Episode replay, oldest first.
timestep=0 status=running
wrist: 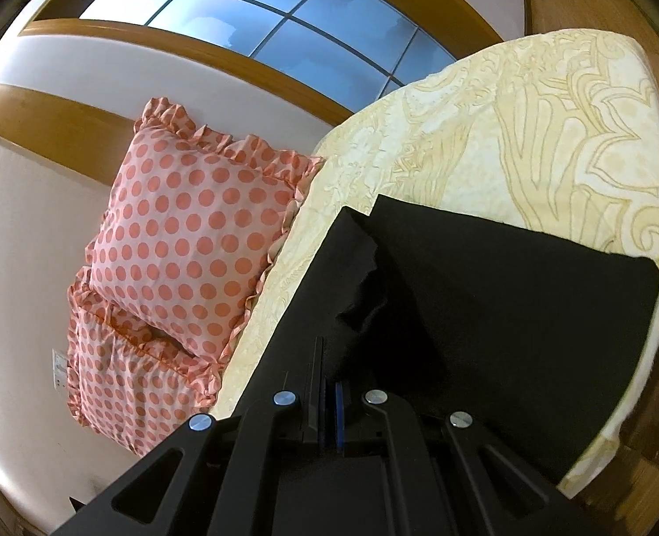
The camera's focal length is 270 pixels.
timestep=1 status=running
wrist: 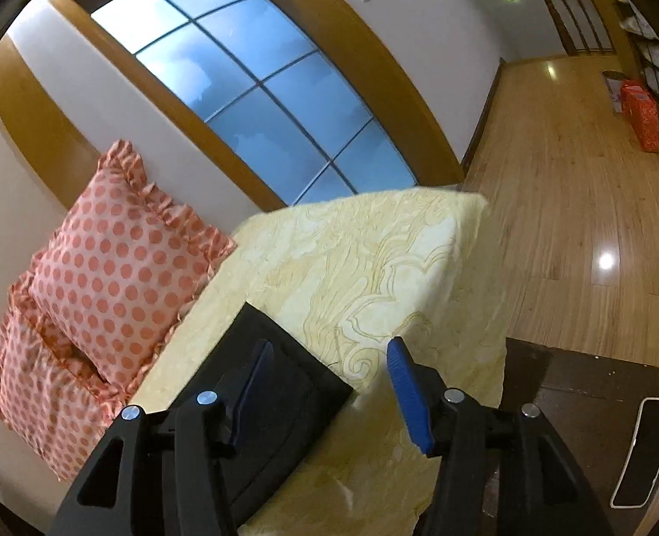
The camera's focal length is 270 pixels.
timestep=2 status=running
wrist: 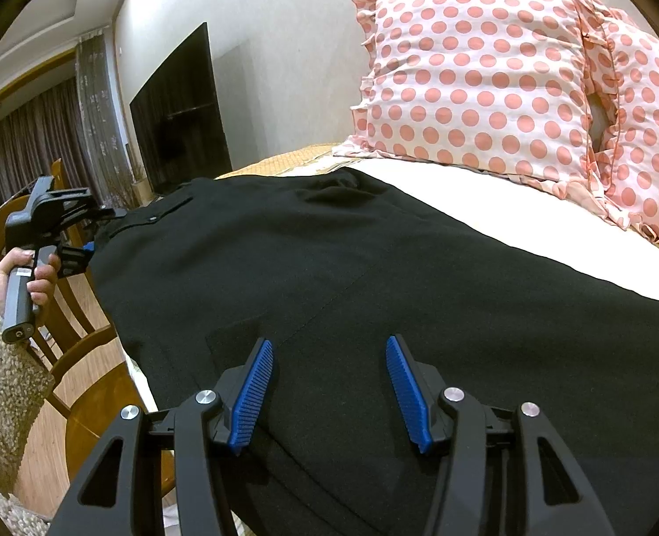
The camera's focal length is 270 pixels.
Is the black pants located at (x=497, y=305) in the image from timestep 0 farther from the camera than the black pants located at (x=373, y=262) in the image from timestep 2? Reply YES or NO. NO.
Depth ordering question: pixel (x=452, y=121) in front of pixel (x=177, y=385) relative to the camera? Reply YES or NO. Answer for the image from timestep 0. YES.
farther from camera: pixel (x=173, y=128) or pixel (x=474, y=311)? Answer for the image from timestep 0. pixel (x=173, y=128)
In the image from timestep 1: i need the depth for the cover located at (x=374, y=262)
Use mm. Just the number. 199
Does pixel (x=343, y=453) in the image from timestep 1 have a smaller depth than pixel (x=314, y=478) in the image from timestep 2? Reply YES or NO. NO.
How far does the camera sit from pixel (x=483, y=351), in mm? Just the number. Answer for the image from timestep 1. 213
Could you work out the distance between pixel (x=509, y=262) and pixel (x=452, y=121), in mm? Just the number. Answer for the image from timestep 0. 117
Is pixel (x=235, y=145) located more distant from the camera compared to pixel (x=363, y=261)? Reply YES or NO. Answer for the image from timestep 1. YES.
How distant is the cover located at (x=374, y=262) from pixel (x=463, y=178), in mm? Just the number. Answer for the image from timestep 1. 1589
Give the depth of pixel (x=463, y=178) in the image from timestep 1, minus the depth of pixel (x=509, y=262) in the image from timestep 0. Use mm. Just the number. 1373
